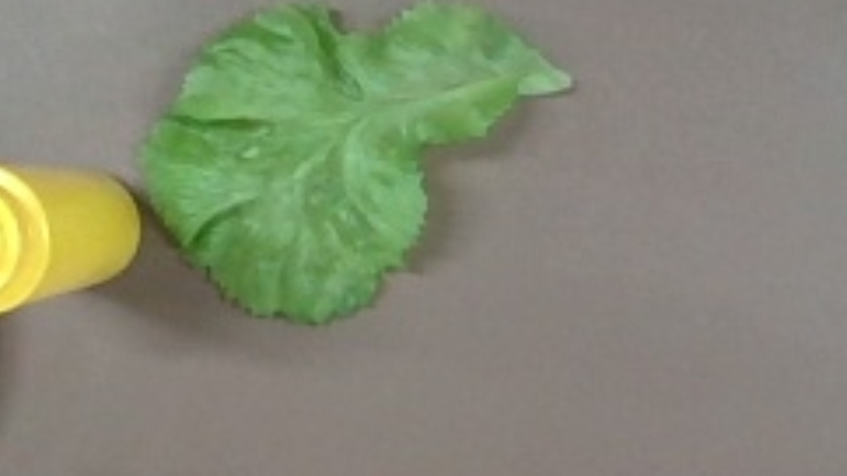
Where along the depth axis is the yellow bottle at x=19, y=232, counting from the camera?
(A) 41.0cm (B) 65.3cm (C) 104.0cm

A

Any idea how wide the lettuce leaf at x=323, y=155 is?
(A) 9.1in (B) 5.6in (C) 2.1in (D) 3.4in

B

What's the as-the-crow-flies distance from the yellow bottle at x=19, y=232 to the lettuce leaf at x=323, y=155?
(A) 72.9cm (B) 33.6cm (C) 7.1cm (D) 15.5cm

D

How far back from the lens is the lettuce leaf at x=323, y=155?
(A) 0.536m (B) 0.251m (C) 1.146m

A

